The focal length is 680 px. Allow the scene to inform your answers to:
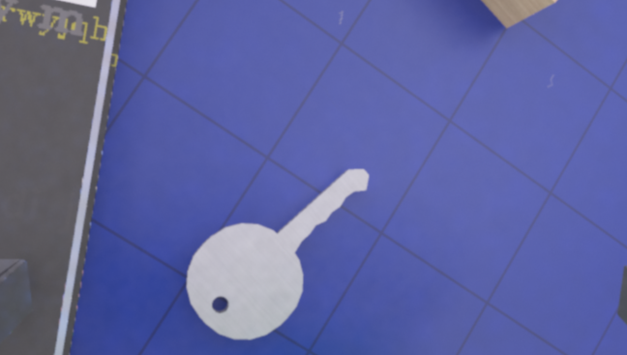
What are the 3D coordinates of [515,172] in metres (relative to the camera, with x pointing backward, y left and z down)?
(-0.181, -0.054, -0.001)

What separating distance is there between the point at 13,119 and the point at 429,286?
105 millimetres

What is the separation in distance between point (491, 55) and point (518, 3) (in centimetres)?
1.6

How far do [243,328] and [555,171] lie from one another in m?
0.093

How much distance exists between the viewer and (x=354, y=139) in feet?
0.567

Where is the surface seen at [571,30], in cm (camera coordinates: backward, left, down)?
(-18.6, -7.1, -4.0)

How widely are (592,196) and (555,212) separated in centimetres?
1.2

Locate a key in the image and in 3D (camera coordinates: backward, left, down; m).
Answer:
[259, 267], at (-0.163, 0.013, 0.021)

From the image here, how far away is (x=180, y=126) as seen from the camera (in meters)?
0.165

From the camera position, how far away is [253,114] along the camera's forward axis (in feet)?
0.552

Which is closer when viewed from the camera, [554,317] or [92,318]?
[92,318]

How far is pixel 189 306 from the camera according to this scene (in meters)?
0.163

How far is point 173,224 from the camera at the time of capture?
16.3 centimetres

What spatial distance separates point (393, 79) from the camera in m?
0.176

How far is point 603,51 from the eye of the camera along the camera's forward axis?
7.41 inches

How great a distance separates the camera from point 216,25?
16.7 centimetres
